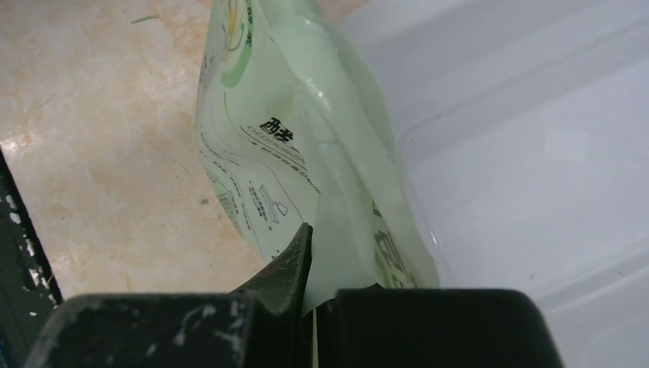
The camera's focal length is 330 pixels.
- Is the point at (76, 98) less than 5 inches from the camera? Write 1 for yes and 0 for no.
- 0
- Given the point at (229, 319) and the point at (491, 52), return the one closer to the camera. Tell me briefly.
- The point at (229, 319) is closer to the camera.
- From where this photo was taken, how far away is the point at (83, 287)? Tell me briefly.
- It's roughly 12.7 inches from the lens.
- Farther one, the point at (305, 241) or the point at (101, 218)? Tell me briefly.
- The point at (101, 218) is more distant.
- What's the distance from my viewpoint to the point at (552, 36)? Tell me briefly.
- Roughly 12.1 inches.
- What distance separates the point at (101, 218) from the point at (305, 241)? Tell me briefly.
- It comes to 11.5 inches.
